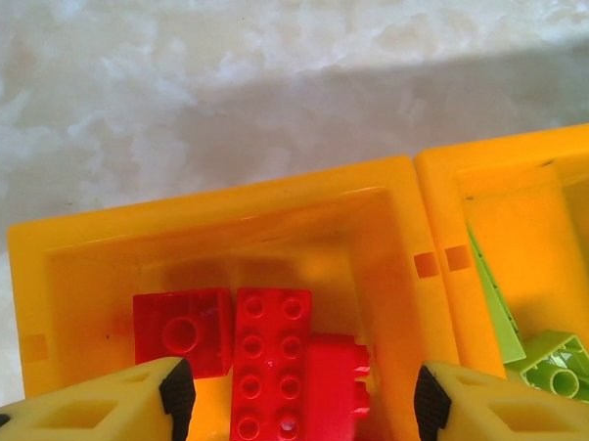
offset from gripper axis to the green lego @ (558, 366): Right by 4.4 inches, then down by 2.1 inches.
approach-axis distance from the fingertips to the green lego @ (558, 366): 2.3 inches.
